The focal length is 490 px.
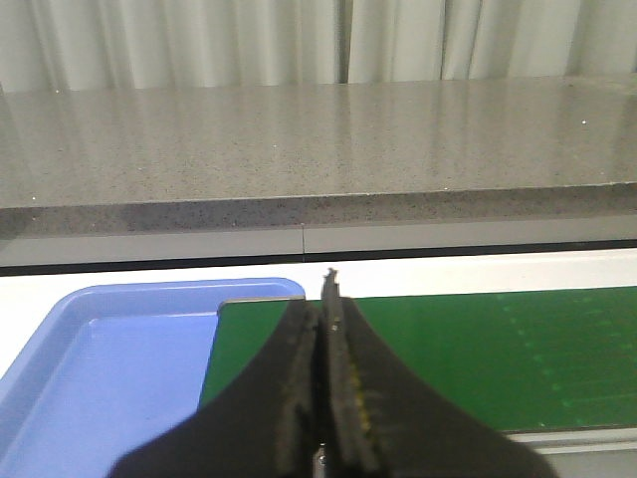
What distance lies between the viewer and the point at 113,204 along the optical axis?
582 mm

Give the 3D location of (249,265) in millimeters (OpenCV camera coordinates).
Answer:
(-92, 63, 638)

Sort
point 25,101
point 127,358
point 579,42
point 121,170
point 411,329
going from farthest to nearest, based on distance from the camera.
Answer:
1. point 579,42
2. point 25,101
3. point 121,170
4. point 127,358
5. point 411,329

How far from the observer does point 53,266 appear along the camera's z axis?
625 millimetres

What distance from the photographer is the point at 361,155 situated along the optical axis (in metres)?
0.702

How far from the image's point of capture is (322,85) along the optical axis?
1.130 m

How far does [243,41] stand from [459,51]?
0.496 metres

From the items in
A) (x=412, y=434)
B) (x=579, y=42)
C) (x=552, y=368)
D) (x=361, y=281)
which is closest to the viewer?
(x=412, y=434)

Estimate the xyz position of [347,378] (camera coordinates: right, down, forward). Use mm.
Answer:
(5, 27, 81)

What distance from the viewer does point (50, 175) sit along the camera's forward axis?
665mm

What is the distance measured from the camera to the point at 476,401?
1.122ft

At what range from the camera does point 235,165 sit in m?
0.685

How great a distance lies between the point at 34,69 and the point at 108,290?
78.9cm

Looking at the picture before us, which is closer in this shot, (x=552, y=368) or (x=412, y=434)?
(x=412, y=434)

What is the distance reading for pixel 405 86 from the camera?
3.535 ft

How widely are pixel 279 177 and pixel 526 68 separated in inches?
32.66

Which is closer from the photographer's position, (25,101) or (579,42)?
(25,101)

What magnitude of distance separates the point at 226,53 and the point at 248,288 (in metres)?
0.751

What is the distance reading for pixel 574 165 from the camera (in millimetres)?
611

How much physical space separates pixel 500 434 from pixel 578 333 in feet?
1.285

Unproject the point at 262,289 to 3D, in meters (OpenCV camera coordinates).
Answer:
(-0.063, 0.080, 0.537)

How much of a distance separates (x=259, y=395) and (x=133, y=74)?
3.798 ft

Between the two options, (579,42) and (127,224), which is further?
(579,42)
